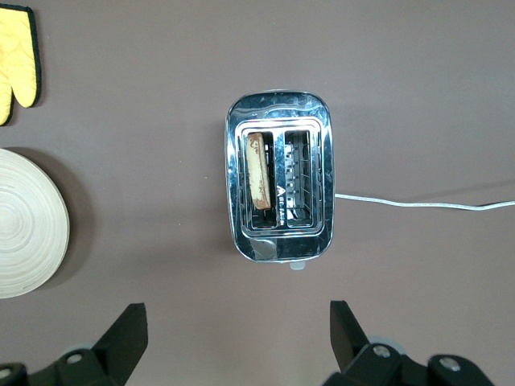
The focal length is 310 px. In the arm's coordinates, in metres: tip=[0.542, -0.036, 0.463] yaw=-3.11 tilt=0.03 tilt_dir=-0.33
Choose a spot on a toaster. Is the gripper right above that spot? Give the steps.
Toaster: pixel (279, 190)
Where the gripper would land: (256, 211)
Gap right in the image ~ 0.033 m
Gap up in the image ~ 0.035 m
Image right, in the arm's axes = (cos(yaw), sin(yaw)) = (cos(-3.11), sin(-3.11)) = (-1.000, -0.032)
Image up, in the arm's axes = (-sin(yaw), cos(yaw)) = (0.032, -1.000)
Move = gap right * image right + gap up * image up = 0.033 * (-1.000, -0.032) + 0.035 * (0.032, -1.000) = (-0.032, -0.036) m
Goal = tip + move = (0.542, -0.036) + (-0.032, -0.036) = (0.510, -0.072) m
Length of the move = sqrt((-0.032)**2 + (-0.036)**2) = 0.048 m
Lined up (within 0.02 m)? 0.048 >= 0.02, so no
